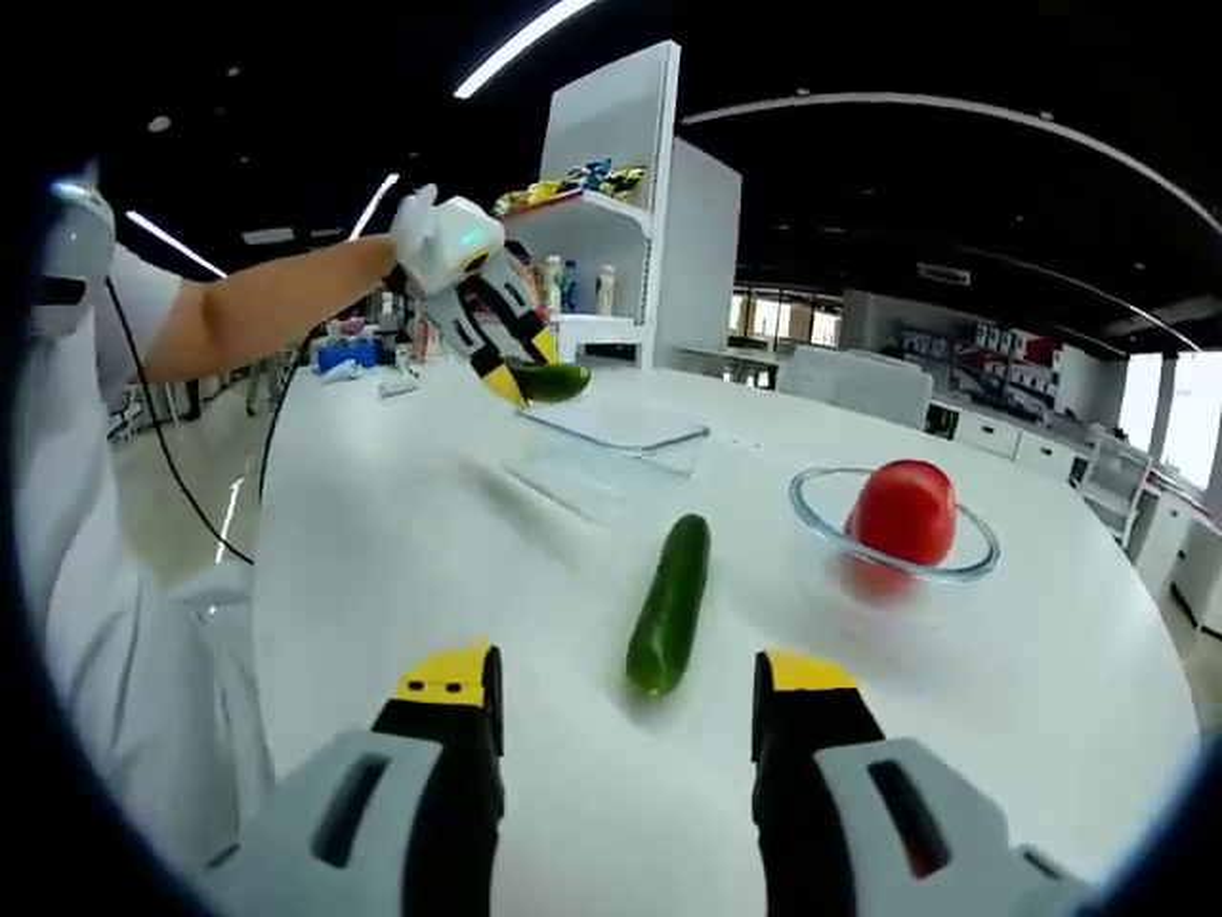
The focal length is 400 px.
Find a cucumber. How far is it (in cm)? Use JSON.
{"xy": [659, 648], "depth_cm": 16.9}
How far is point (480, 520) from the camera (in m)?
0.32
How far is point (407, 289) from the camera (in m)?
0.29
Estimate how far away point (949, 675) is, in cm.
16.2
